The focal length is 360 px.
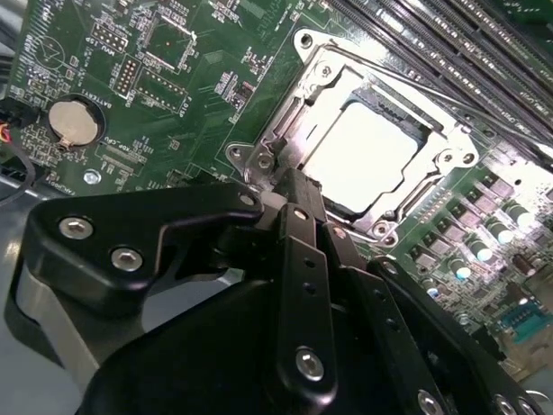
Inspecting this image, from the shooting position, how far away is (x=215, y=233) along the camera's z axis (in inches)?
4.06

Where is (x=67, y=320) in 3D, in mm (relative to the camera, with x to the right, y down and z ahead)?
(-39, 21, 65)

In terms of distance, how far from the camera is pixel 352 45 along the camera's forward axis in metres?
0.143

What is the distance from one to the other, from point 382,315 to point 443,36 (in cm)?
11.7

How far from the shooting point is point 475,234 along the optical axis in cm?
19.5

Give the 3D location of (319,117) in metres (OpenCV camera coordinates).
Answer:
(0.018, -0.038, 0.152)

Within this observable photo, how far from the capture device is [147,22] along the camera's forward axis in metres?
0.139

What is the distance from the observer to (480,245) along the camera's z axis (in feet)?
0.633

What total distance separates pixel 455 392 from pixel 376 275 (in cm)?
3.9

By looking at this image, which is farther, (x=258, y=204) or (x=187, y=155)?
(x=187, y=155)

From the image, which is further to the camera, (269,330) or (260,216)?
(260,216)

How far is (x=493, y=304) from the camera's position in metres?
0.223

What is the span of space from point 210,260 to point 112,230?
3.6cm

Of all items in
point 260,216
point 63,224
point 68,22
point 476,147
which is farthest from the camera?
point 476,147

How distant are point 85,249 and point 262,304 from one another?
3.9 cm

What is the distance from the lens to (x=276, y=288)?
8.2 centimetres

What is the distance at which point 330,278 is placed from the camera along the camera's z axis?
0.351ft
